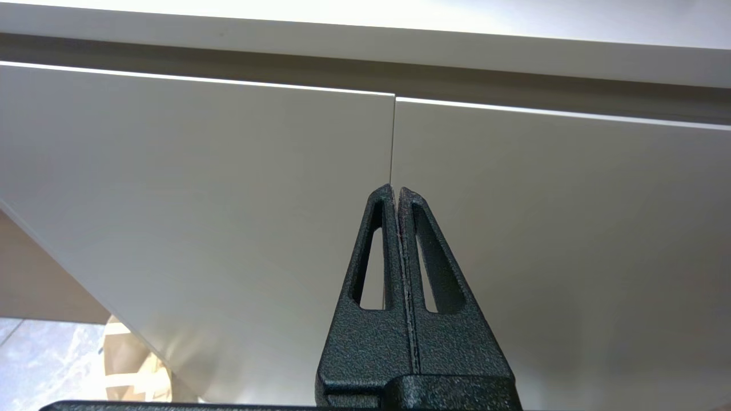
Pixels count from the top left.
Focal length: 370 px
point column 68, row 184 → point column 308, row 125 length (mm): 321
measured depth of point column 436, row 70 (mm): 269
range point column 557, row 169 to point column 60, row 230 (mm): 611
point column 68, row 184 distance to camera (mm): 425
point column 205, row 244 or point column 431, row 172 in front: point column 431, row 172
